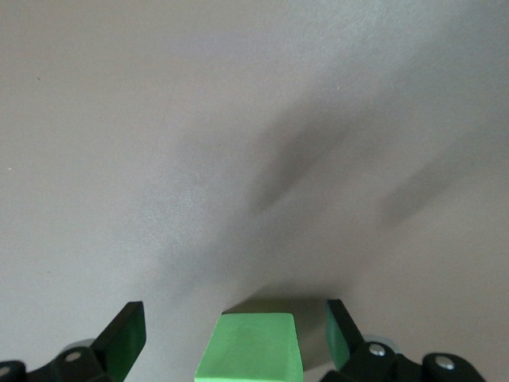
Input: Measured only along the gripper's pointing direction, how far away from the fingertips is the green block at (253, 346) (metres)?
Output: About 0.044 m.
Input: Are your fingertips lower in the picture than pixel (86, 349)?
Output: No.
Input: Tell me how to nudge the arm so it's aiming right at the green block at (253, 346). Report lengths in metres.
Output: Right by 0.009 m / down by 0.054 m.
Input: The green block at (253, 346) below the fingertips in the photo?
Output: Yes.
